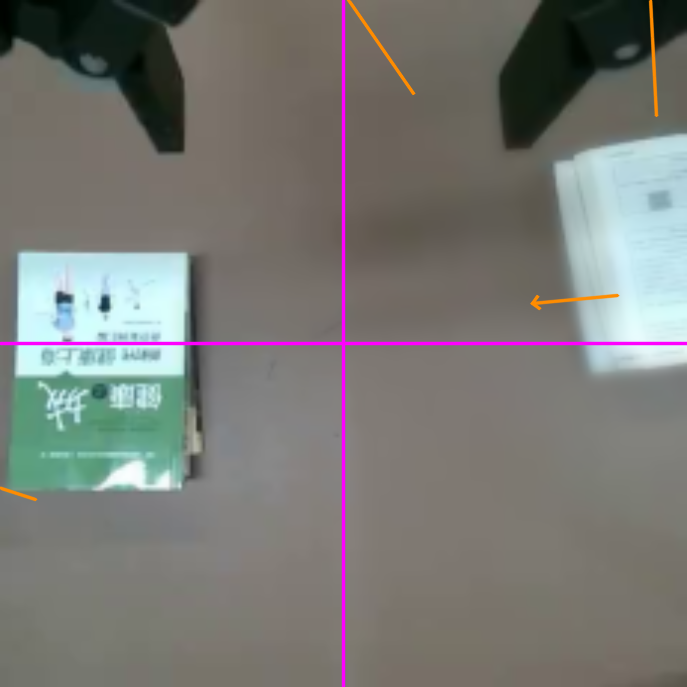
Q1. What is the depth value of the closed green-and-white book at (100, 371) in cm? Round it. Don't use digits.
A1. Fifty-six centimetres.

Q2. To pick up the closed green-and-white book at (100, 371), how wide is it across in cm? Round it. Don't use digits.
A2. Eighteen centimetres.

